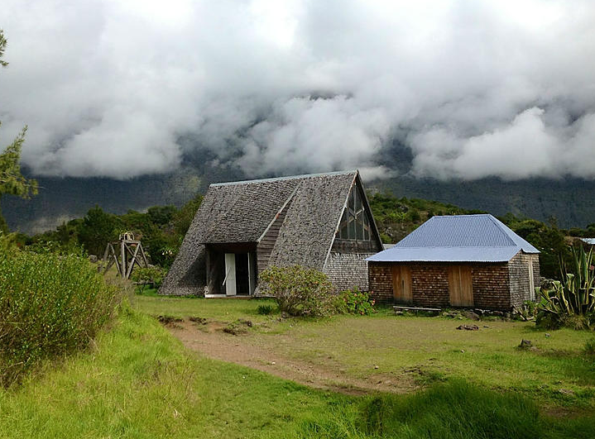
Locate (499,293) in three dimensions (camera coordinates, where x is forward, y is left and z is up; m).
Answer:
(18.22, -7.12, -2.61)

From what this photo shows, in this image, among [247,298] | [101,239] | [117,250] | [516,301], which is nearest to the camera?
[516,301]

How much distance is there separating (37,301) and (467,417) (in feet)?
18.3

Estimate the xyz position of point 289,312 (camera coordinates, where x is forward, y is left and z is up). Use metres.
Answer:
(16.03, 0.28, -2.99)

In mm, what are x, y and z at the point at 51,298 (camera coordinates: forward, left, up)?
(7050, 3545, -1146)

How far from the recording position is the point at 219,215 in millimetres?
25268

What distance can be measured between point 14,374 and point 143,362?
2.06 m

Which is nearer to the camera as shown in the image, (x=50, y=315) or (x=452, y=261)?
(x=50, y=315)

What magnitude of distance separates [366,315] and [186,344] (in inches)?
349

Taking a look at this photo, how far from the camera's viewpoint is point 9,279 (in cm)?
680

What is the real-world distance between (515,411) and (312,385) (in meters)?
3.08

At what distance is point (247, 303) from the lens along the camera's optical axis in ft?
66.9

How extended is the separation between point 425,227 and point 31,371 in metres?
18.3

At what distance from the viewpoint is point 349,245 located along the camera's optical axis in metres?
23.7

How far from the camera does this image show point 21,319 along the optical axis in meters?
6.46

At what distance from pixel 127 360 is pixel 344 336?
20.4ft

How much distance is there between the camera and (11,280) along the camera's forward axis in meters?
6.82

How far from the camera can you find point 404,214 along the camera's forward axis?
55493mm

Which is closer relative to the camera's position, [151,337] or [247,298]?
[151,337]

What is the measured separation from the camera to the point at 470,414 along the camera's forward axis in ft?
17.1

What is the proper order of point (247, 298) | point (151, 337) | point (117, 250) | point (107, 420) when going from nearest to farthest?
point (107, 420), point (151, 337), point (247, 298), point (117, 250)

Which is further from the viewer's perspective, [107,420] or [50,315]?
[50,315]

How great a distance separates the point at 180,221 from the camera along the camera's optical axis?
45.4 m
